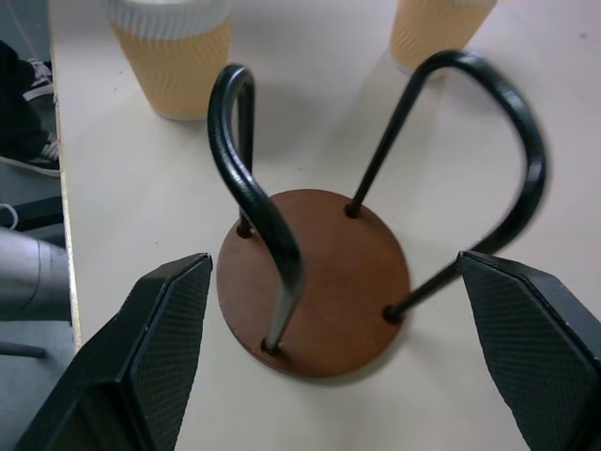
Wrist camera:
<question>Which is nearer to the camera, would you say: the spot at pixel (153, 372) or the spot at pixel (403, 259)?</question>
<answer>the spot at pixel (153, 372)</answer>
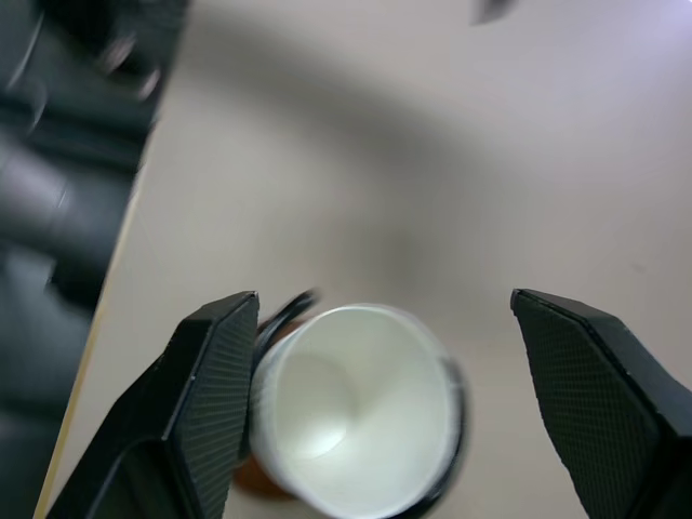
<question>Which is nearer to the camera, would you say: the spot at pixel (62, 196) or the spot at pixel (644, 350)?</question>
<answer>the spot at pixel (644, 350)</answer>
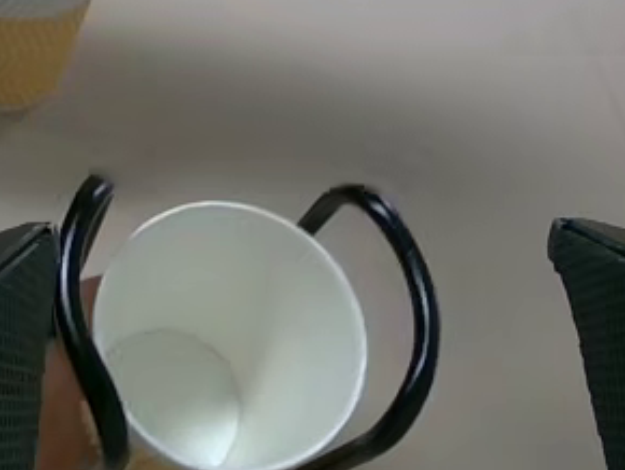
<question>Which is nearer to the camera, would you say: the spot at pixel (173, 417) or the spot at pixel (442, 117)?</question>
<answer>the spot at pixel (173, 417)</answer>
